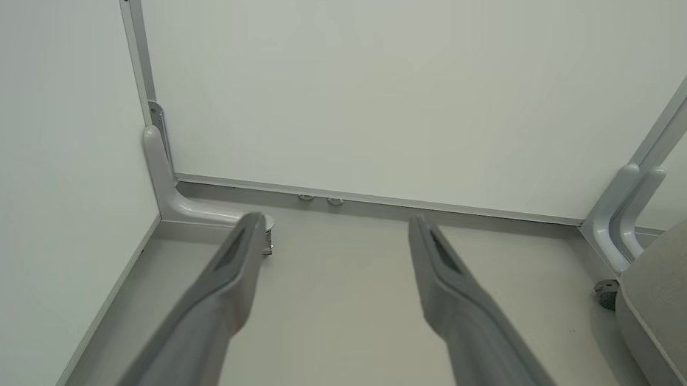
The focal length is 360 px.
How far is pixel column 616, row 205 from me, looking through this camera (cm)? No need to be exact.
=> 85 centimetres
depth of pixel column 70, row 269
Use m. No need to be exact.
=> 0.44 metres
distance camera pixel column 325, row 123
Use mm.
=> 776 millimetres
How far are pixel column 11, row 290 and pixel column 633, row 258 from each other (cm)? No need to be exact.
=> 111 centimetres
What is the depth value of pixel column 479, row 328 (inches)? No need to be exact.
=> 3 inches
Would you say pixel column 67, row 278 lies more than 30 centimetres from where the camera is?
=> Yes
